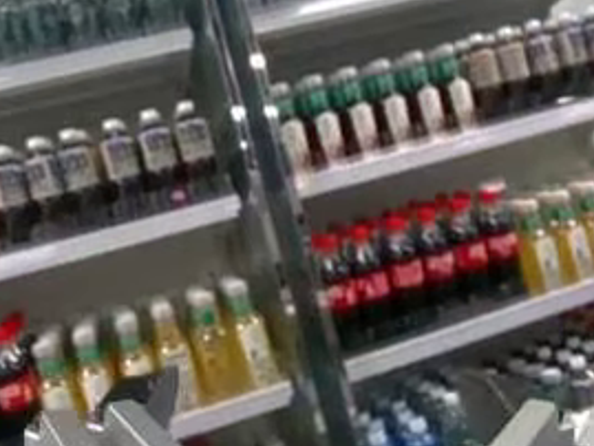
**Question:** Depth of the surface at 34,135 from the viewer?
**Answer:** 61.8 in.

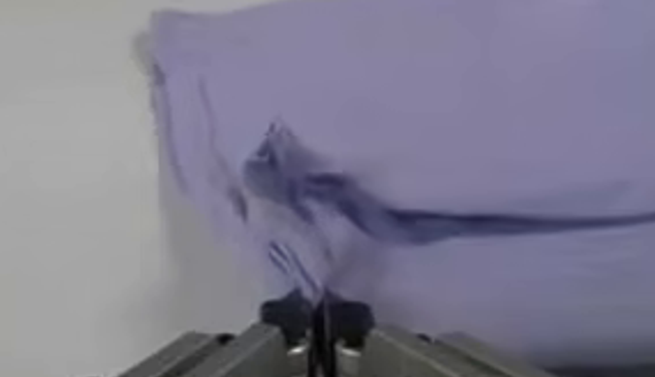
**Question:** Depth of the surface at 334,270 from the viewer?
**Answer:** 11.5 in.

